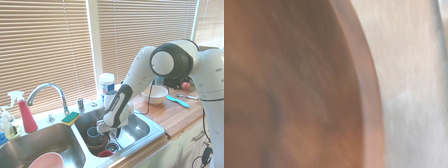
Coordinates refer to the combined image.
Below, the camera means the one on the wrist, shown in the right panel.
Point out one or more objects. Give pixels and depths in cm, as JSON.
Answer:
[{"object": "sink", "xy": [408, 60], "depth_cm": 19.6}]

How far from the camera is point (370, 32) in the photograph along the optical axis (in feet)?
0.637

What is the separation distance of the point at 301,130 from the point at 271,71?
1.03 inches

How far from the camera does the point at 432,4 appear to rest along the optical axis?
0.194 metres

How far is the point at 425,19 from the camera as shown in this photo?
0.639 ft

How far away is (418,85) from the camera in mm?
197

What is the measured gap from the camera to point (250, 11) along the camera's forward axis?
173mm

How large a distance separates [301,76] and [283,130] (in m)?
0.027

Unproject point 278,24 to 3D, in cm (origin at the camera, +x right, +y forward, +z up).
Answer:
(-2.1, 16.9, 2.2)

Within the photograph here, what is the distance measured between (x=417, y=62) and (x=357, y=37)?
0.065m

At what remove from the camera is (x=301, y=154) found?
184mm

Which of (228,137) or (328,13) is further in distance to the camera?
(228,137)

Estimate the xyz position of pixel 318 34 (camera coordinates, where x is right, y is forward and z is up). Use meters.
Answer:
(-0.006, 0.154, 0.016)

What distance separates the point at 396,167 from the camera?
19.9 centimetres

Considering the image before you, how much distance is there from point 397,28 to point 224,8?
7.1cm

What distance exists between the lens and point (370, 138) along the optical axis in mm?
144
